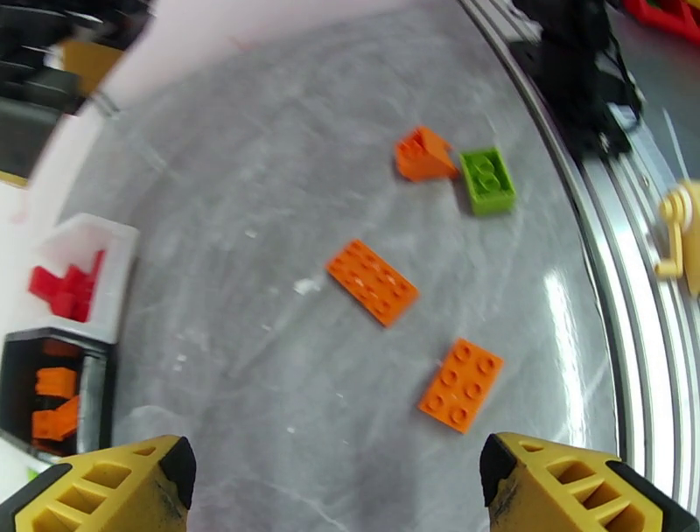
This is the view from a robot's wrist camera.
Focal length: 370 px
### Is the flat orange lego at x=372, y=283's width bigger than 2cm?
Yes

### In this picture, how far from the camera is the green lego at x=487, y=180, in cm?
24.2cm

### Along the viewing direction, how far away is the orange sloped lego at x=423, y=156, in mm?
259mm

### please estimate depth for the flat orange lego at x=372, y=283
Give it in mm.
246mm

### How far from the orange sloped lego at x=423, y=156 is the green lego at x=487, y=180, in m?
0.051m

